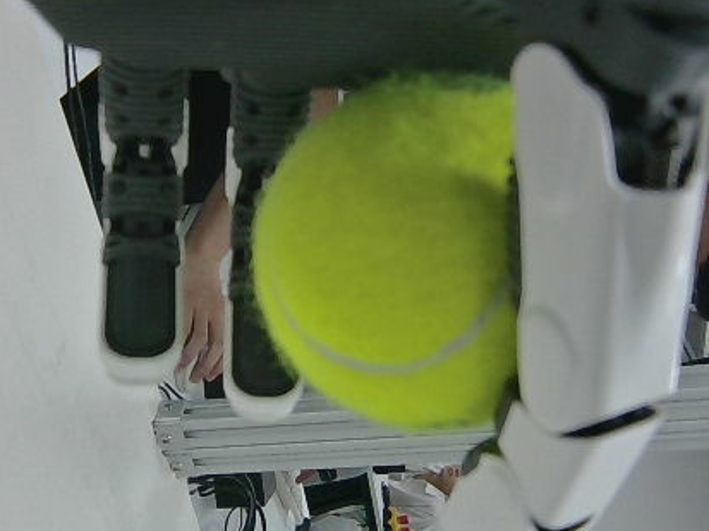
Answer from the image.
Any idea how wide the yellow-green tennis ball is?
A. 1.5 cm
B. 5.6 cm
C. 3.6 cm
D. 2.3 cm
C. 3.6 cm

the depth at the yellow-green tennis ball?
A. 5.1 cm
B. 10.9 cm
B. 10.9 cm

